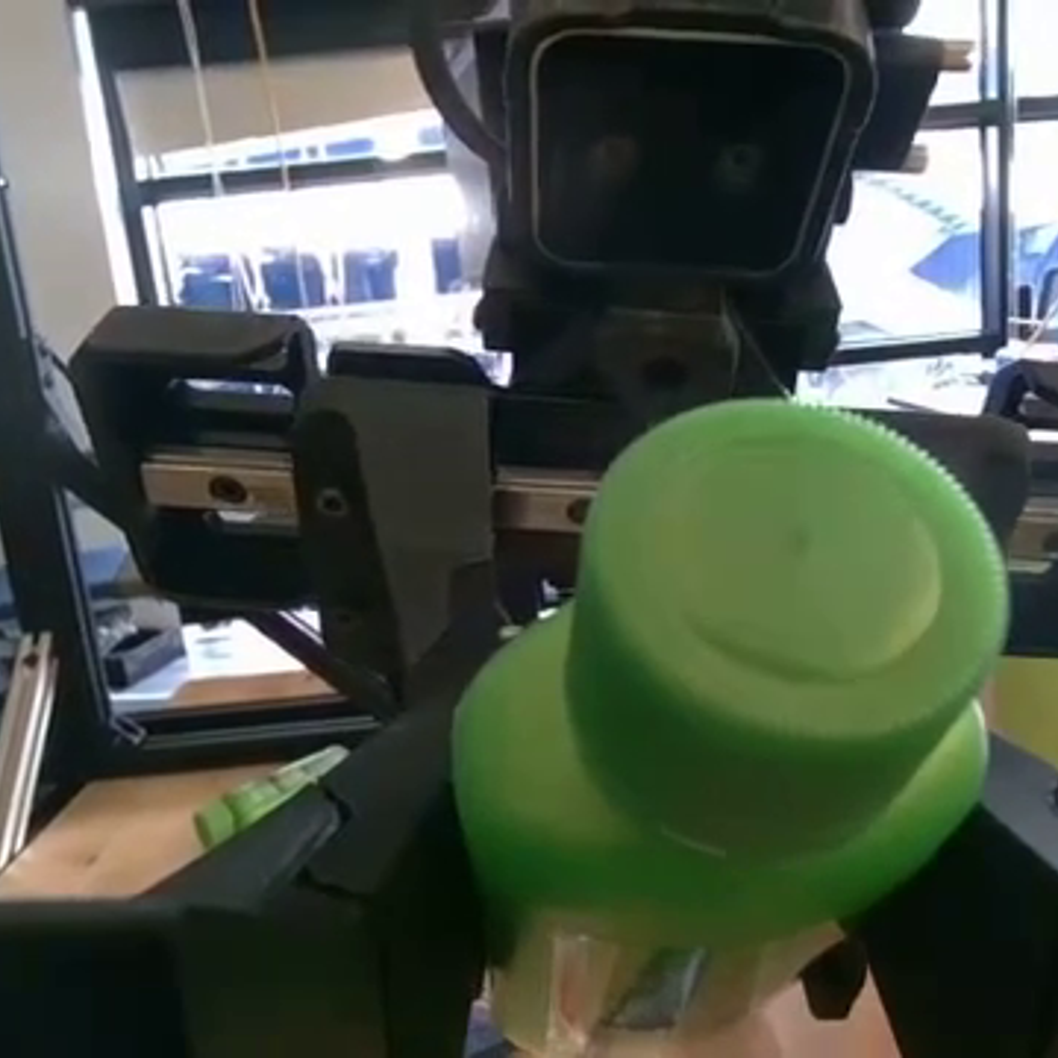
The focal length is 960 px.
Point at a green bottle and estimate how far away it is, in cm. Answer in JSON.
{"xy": [721, 730], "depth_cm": 5.3}
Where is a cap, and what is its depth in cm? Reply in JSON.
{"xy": [786, 645], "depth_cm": 5.5}
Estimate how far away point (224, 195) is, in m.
3.01
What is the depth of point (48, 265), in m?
2.83
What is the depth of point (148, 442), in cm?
15.8
